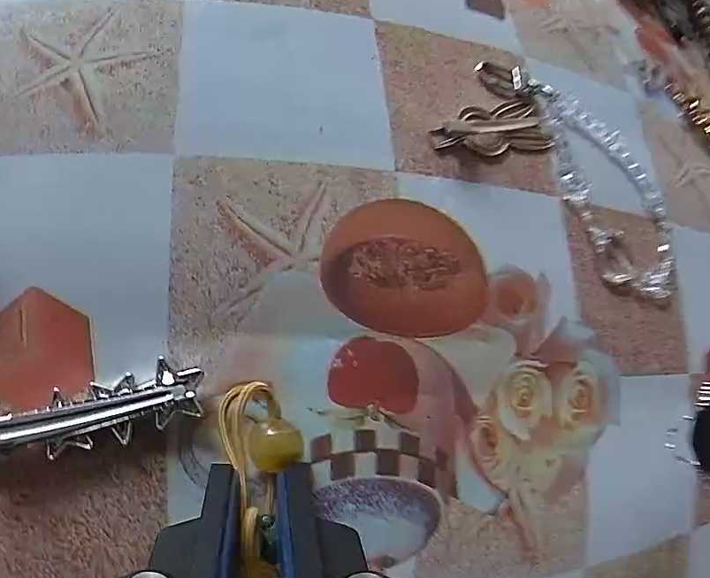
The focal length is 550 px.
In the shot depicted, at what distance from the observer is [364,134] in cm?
22.2

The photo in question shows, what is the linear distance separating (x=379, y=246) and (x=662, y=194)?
0.20m

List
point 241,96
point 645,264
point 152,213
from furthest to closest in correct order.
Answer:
point 645,264, point 241,96, point 152,213

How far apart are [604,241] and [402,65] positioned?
0.13m

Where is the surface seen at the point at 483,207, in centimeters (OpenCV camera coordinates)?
(5.6, -3.6, 23.3)

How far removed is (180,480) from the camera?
16.1 cm

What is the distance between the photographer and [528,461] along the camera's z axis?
0.681 feet

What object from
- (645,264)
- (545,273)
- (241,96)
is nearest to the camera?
(241,96)

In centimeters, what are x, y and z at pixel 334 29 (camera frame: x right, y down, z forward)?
(-0.5, -12.0, 23.4)

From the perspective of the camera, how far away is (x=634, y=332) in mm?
248

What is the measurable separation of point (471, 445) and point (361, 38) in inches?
7.22

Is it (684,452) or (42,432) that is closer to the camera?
(42,432)

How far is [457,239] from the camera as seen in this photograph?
22.3 centimetres

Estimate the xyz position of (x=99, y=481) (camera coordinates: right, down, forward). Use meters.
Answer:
(-0.080, 0.061, 0.152)

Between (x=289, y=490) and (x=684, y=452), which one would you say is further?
(x=684, y=452)

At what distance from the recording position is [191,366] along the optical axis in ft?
0.57

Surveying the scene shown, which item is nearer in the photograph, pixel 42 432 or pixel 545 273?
pixel 42 432

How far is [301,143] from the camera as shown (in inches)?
8.27

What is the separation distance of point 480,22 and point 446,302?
16.6 cm

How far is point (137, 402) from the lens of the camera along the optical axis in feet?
0.52

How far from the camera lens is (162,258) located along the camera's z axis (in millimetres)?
179

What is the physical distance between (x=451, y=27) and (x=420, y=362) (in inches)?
6.94

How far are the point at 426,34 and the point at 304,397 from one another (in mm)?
188
